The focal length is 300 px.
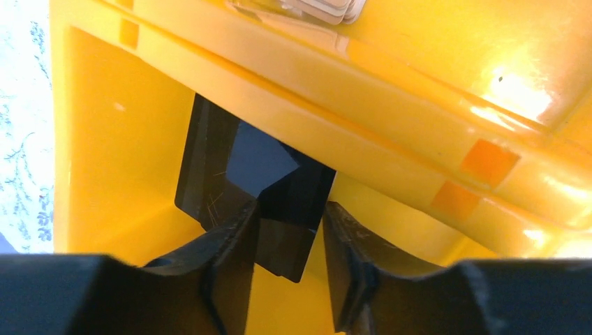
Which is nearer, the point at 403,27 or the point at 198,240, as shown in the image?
the point at 198,240

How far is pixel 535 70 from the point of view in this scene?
10.3 centimetres

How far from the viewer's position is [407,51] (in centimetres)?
11.7

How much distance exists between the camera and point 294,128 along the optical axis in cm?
6.8

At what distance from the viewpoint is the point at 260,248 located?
0.17 meters

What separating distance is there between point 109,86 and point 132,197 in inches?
2.65

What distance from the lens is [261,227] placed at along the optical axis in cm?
16.0

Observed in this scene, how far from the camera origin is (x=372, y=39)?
4.77 inches

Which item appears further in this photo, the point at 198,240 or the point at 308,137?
the point at 198,240

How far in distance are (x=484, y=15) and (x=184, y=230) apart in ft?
0.59

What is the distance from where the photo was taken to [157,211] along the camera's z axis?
0.582 ft

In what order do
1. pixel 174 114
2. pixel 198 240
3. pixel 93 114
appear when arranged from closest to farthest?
pixel 198 240 < pixel 93 114 < pixel 174 114

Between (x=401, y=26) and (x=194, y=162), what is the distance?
0.402 ft

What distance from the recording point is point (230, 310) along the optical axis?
81mm

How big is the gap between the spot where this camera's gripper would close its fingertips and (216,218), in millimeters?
50

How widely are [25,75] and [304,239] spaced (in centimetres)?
26.6

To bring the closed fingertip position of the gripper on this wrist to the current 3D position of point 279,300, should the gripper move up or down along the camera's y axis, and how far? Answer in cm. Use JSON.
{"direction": "down", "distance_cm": 5.1}

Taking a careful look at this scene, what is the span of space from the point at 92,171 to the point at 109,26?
7.2 cm

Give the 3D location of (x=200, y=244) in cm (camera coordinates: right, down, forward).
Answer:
(-2.8, 2.2, 8.7)

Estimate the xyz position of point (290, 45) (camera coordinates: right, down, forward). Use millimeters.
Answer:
(-1, -26, 62)

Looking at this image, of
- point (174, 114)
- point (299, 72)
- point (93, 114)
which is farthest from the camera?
point (174, 114)

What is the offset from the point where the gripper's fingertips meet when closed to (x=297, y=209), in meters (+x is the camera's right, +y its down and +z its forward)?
(0.002, 0.001, 0.002)

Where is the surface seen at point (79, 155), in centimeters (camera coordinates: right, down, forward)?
(-8.8, -0.6, 12.0)

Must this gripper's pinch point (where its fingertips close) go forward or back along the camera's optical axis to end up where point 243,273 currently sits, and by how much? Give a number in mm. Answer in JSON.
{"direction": "back", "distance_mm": 50}

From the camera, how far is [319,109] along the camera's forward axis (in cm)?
6.5

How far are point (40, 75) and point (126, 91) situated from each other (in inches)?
7.09

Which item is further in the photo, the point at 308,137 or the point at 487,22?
the point at 487,22
